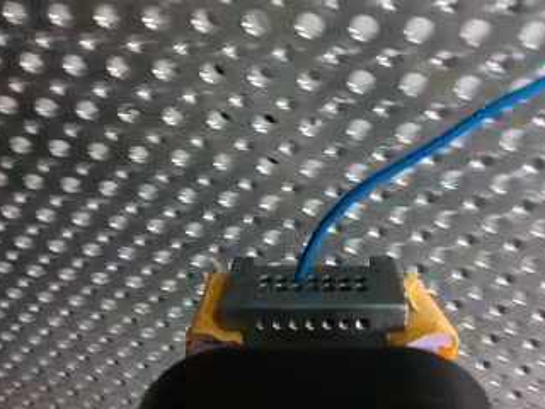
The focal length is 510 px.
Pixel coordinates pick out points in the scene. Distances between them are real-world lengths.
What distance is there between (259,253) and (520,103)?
0.14 meters

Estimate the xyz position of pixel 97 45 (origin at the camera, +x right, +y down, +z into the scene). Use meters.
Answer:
(-0.071, -0.065, 0.218)

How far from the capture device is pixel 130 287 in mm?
292

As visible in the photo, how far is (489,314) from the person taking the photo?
0.812 ft

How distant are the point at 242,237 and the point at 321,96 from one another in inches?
3.32

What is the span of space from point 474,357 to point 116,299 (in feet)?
0.66

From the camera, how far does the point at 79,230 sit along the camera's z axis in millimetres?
277

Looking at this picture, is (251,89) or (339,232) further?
(339,232)

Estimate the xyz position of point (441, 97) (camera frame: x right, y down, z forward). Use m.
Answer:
(0.066, -0.041, 0.197)

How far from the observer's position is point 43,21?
21.7cm

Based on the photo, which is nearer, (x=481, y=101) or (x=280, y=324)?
(x=280, y=324)

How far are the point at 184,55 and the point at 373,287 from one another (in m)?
0.14

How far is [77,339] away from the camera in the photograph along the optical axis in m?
0.33

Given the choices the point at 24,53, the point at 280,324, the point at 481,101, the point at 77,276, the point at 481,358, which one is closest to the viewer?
the point at 280,324

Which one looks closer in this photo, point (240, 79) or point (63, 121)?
point (240, 79)

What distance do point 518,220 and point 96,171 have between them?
19.6cm

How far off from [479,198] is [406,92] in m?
0.06

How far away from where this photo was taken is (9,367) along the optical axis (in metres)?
0.36

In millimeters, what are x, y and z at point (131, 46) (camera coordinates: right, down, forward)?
(-57, -64, 215)

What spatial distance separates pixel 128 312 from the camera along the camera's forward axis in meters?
0.30

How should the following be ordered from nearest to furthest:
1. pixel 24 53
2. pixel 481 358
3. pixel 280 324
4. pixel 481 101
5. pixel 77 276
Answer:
pixel 280 324 < pixel 481 101 < pixel 24 53 < pixel 481 358 < pixel 77 276

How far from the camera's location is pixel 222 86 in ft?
0.71

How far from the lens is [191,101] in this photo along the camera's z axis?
0.22 metres
